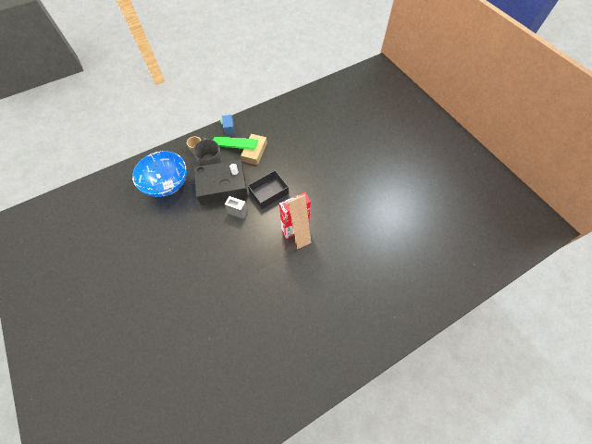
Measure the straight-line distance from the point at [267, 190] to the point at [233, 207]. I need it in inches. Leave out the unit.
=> 6.6
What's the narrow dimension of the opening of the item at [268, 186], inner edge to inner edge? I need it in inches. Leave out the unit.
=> 3.4
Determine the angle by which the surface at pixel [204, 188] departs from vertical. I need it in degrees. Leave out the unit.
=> 90
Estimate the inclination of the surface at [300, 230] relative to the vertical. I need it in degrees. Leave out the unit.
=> 14
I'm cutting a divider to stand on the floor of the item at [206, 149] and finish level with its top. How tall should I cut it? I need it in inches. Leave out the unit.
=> 2.9
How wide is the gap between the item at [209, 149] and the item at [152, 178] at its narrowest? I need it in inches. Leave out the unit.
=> 1.7
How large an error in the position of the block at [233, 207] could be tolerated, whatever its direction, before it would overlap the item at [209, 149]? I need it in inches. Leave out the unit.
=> 6.8
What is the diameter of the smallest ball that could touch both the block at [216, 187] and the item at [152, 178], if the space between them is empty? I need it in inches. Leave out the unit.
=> 1.0
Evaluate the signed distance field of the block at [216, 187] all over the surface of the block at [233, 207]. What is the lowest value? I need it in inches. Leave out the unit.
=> 0.9
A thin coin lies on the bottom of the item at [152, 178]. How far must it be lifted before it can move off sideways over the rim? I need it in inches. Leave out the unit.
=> 3.0
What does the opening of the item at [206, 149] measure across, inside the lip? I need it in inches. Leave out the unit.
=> 3.7
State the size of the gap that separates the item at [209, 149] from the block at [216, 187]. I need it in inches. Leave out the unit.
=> 0.4
